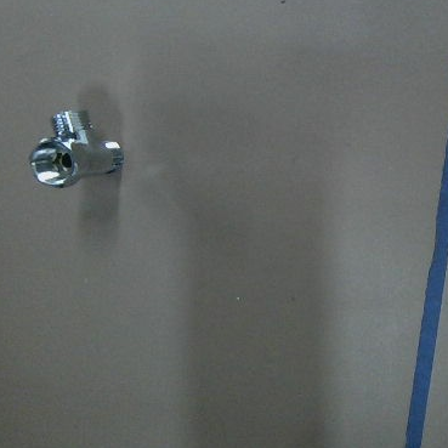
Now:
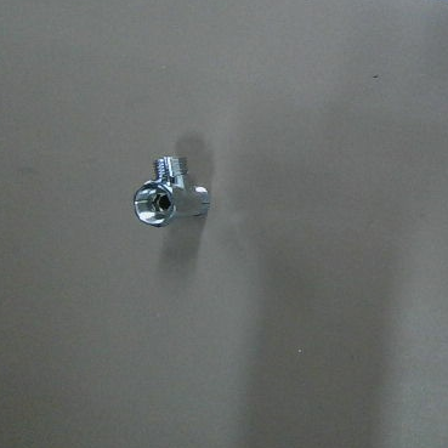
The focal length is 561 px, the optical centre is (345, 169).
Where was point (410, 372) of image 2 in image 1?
[353, 305]
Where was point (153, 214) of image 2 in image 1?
[56, 174]
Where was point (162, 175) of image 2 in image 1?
[61, 132]
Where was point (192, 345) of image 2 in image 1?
[126, 307]
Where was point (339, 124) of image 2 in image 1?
[250, 57]
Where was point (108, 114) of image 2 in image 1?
out of view
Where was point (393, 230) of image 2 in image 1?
[320, 163]
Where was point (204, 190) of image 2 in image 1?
[116, 144]
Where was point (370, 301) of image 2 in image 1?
[305, 239]
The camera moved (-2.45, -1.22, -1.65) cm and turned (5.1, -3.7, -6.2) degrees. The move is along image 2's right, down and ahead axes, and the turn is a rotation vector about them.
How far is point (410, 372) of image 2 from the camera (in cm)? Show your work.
Match in image 1: (353, 305)
Lens distortion: small
Corrected for the turn = (353, 305) rotated by (-5.1, 3.7, 6.2) degrees = (372, 362)
Parallax in x = 372 − 410 = -38 px
Pixels from centre = 372 − 345 = 27 px
Depth = (focal length × move right − pixels from centre × move ahead) ÷ parallax = (561 × (-2.45) − 27 × (-1.65)) ÷ (-38) = (-1374.45 − (-44.55)) ÷ (-38) = -1329.9 ÷ (-38) = 35.0 cm
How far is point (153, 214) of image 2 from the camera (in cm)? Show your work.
Match in image 1: (56, 174)
Lens distortion: small
Corrected for the turn = (56, 174) rotated by (-5.1, 3.7, 6.2) degrees = (98, 195)
Parallax in x = 98 − 153 = -55 px
Pixels from centre = 98 − 345 = -247 px
Depth = (focal length × move right − pixels from centre × move ahead) ÷ parallax = (561 × (-2.45) − (-247) × (-1.65)) ÷ (-55) = (-1374.45 − 407.55) ÷ (-55) = -1782 ÷ (-55) = 32.4 cm
